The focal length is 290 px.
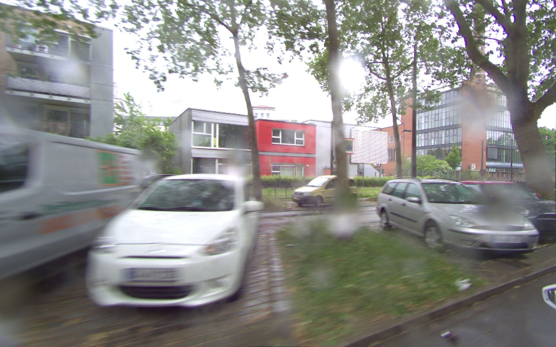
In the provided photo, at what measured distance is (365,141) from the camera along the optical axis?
36050 millimetres

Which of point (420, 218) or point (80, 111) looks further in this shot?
point (80, 111)

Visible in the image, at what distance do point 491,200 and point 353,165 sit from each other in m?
30.7

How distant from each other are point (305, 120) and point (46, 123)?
76.5ft

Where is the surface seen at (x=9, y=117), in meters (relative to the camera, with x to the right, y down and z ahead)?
(-18.99, -3.92, 20.02)

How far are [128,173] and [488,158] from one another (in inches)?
2471

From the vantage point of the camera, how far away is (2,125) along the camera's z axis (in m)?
19.9

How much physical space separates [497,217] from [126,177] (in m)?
6.69

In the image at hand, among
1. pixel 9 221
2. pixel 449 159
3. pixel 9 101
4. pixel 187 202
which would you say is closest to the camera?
pixel 9 221

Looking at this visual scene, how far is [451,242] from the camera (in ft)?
17.2

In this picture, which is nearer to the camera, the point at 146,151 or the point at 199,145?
the point at 146,151

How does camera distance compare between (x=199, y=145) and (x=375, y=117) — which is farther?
(x=199, y=145)

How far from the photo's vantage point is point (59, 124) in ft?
71.4

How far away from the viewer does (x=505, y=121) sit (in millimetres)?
10672

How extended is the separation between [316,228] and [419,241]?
8.52 feet

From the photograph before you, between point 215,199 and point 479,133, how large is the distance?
193 feet

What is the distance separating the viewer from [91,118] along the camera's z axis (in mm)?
21090

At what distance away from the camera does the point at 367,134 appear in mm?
36340

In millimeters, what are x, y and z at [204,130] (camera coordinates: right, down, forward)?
(-7642, -4314, 28622)

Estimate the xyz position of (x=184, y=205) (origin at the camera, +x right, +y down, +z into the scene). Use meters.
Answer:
(-1.70, 0.51, 5.06)

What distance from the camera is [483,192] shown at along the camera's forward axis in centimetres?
517

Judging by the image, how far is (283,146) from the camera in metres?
30.6

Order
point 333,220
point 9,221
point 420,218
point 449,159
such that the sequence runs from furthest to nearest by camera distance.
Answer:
point 449,159, point 333,220, point 420,218, point 9,221
